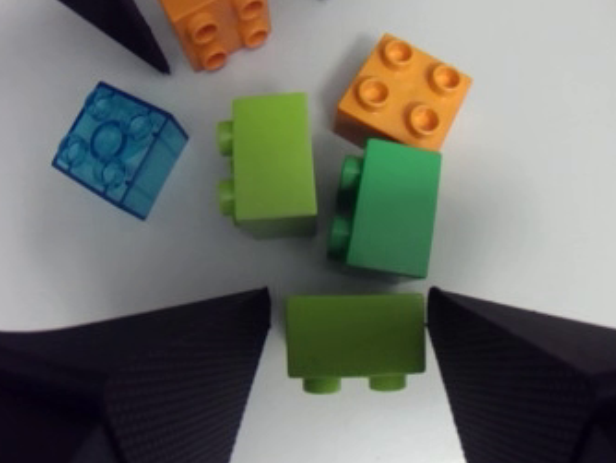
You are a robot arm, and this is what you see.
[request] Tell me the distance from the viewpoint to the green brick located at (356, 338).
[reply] 89mm.
